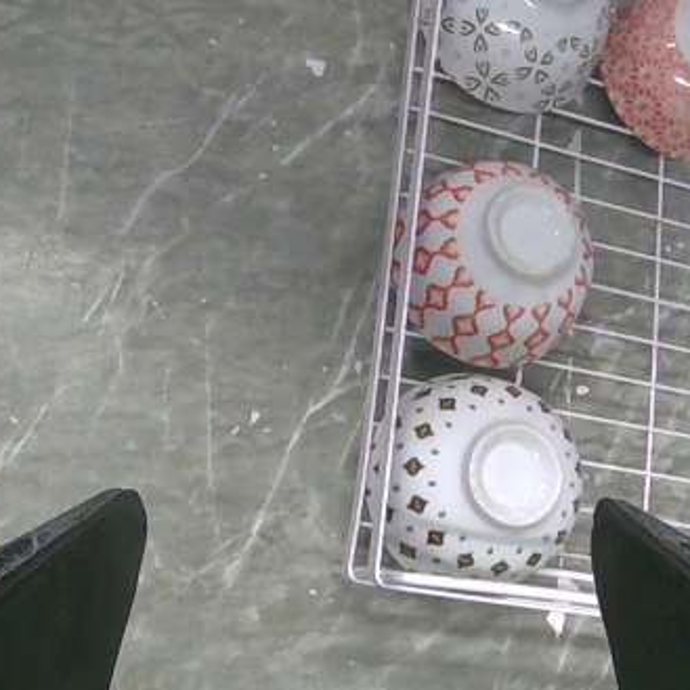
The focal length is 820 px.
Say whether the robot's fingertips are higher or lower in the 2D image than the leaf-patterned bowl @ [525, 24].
Lower
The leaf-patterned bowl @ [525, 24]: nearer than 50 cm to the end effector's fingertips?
Yes
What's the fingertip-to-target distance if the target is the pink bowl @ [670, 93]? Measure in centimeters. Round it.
42 cm
